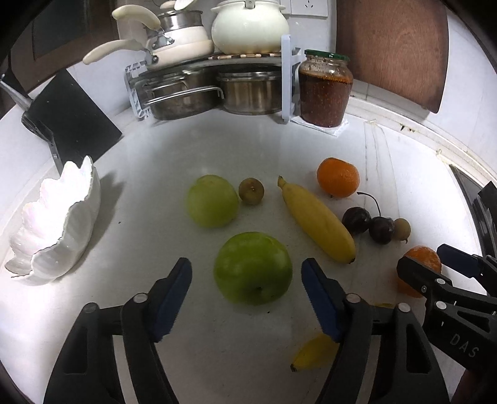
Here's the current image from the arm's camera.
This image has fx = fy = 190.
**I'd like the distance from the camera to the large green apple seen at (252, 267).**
about 10.3 centimetres

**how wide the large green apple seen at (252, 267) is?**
about 4.8 centimetres

